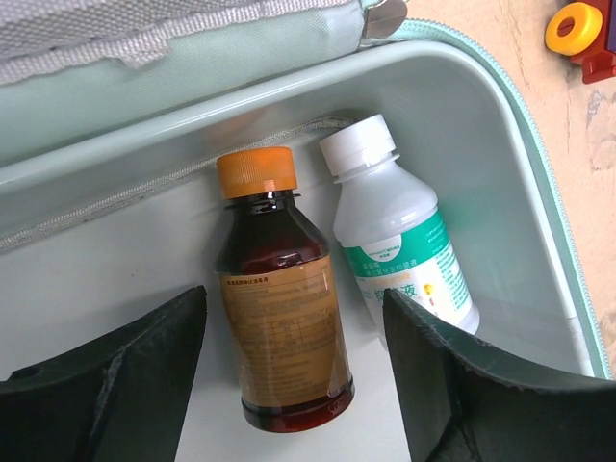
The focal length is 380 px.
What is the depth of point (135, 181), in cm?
12.8
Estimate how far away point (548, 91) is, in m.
0.24
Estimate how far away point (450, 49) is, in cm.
10.6
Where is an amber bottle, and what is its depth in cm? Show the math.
Pixel: (272, 267)
Edges: (253, 150), (303, 430)
Span in pixels = √((303 - 253)² + (430 - 150)²) = 284 px
Actual span ≈ 9.7 cm
Distance = focal length · actual span / span in pixels = 380 · 9.7 / 284 = 13.0 cm
